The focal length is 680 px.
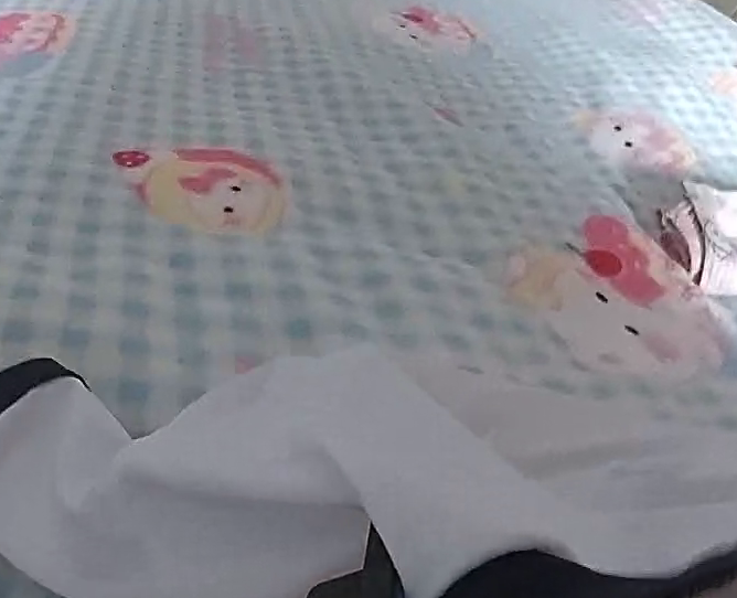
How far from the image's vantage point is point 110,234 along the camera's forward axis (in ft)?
1.299

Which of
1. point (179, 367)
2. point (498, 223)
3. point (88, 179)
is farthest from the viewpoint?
point (498, 223)

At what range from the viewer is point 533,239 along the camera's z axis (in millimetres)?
525

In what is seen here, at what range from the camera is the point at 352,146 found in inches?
22.37

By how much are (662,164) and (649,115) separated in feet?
0.374

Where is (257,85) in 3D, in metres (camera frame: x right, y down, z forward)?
(-0.107, -0.204, 0.623)

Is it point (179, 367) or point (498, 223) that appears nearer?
point (179, 367)

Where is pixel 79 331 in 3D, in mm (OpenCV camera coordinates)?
(-145, 15, 321)

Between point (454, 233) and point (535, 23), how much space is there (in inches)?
25.09

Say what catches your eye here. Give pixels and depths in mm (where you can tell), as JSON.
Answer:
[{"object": "blue checked cartoon blanket", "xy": [255, 79], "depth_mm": 635}, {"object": "white shirt", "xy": [311, 452]}]

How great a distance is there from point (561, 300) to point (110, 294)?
11.78 inches

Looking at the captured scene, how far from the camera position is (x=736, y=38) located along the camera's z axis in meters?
0.905

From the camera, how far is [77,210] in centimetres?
40.7

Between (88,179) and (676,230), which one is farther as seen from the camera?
(676,230)

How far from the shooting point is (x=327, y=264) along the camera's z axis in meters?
0.424

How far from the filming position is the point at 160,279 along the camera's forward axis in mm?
372

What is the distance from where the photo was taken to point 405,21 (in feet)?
3.008

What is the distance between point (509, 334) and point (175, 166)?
0.263 meters
